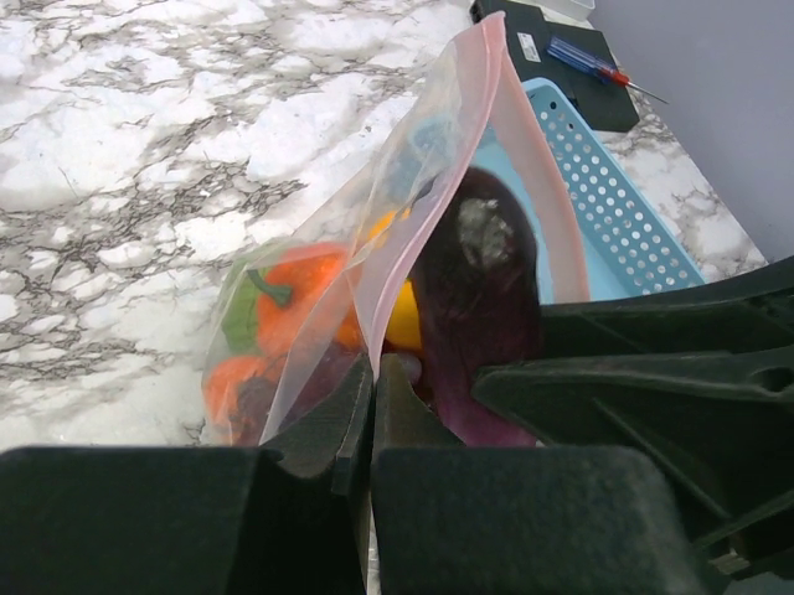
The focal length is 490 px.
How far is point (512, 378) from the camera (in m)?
0.156
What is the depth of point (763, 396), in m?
0.119
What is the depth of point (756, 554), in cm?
13.9
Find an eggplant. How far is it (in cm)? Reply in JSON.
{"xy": [475, 269], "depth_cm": 15.4}
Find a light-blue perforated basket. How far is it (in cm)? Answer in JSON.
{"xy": [635, 257], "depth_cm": 52.4}
